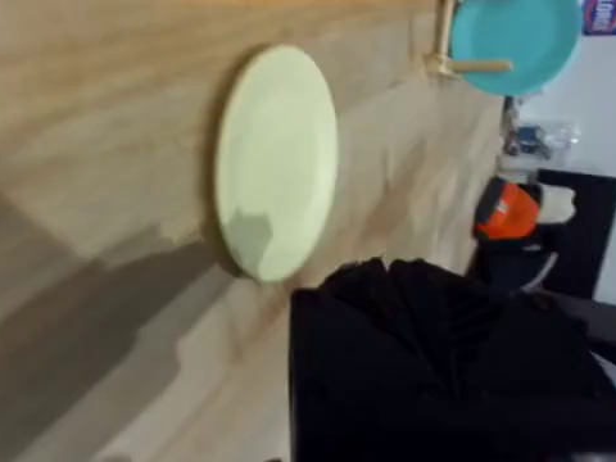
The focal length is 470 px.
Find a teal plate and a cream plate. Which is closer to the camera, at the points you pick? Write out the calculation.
Teal plate: pixel (524, 31), depth ≈ 44.9 cm
Cream plate: pixel (276, 161), depth ≈ 23.7 cm
Compare the depths: 23.7 < 44.9
Closer to the camera: cream plate
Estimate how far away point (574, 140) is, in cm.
228.2
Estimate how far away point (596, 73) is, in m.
2.169
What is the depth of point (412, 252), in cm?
52.8
